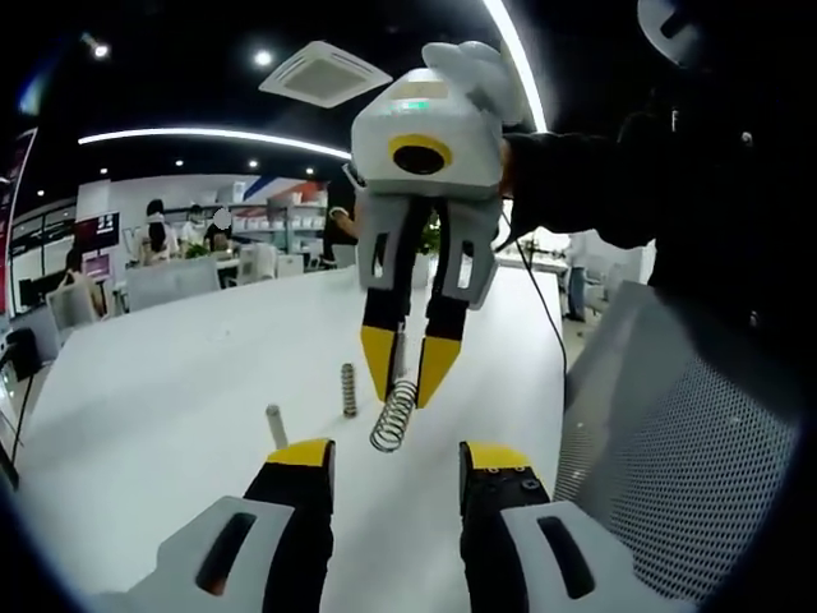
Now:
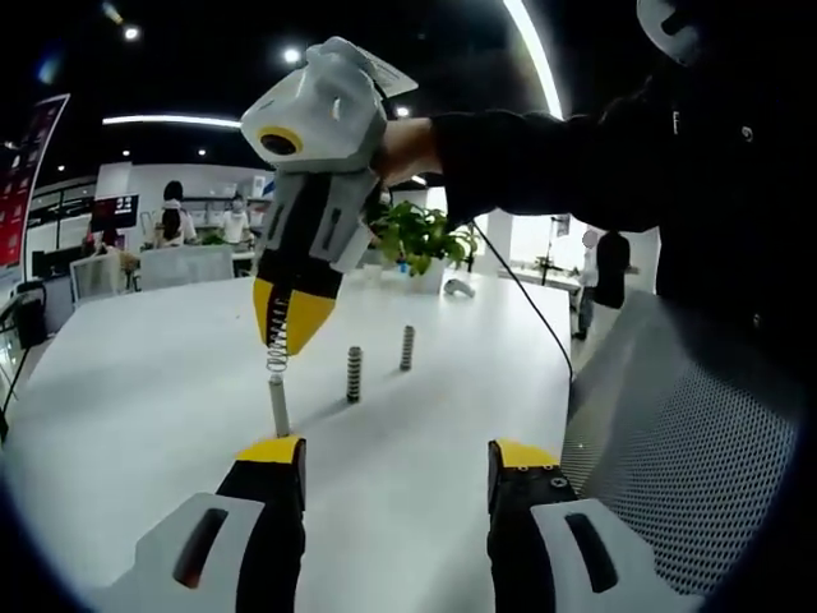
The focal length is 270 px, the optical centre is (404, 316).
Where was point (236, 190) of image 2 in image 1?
[216, 198]
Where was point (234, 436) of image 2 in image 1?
[237, 462]
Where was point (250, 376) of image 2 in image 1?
[247, 394]
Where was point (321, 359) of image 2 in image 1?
[314, 371]
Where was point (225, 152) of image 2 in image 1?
[202, 161]
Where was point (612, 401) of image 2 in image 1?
[607, 394]
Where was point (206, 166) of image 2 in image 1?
[185, 176]
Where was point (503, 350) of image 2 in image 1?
[495, 345]
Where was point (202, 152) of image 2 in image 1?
[179, 163]
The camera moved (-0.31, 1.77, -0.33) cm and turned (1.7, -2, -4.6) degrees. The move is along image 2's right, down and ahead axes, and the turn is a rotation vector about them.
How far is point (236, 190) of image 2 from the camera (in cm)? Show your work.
In image 1: (216, 198)
Lens distortion: too large to triangulate
Depth: about 349.0 cm
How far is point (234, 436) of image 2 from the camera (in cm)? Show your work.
In image 1: (237, 462)
Lens distortion: too large to triangulate
Depth: about 18.1 cm
